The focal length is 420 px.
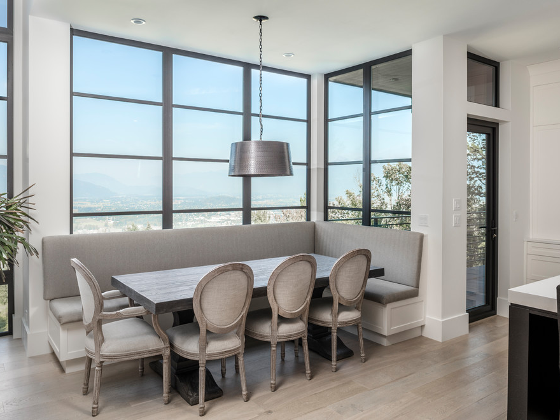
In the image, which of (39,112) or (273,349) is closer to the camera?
(273,349)

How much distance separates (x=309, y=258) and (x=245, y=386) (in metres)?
0.92

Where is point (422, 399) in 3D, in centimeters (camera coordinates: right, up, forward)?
(93, -123, 279)

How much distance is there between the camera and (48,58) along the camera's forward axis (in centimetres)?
344

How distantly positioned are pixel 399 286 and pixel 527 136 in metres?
2.44

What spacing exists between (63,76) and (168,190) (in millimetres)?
1358

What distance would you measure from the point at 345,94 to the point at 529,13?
6.79 ft

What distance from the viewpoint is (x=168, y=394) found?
264 cm

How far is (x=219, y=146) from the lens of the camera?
454cm

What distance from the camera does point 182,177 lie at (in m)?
4.30

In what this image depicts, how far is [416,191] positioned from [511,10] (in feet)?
5.35

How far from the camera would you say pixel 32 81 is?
3.38 m

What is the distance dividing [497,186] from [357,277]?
2.48 meters

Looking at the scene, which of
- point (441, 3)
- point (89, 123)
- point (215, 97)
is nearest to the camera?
point (441, 3)

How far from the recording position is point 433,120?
154 inches

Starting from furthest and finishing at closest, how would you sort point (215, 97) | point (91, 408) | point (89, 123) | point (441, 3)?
1. point (215, 97)
2. point (89, 123)
3. point (441, 3)
4. point (91, 408)

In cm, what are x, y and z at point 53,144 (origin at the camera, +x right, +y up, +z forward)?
(-190, 55, 348)

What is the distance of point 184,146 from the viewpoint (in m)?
4.30

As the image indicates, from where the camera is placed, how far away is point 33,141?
340 centimetres

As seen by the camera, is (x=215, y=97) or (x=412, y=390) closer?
(x=412, y=390)

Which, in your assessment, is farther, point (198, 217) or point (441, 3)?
point (198, 217)

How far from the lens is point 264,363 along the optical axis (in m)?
3.34

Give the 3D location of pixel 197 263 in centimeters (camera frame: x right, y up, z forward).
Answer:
(-80, -52, 406)
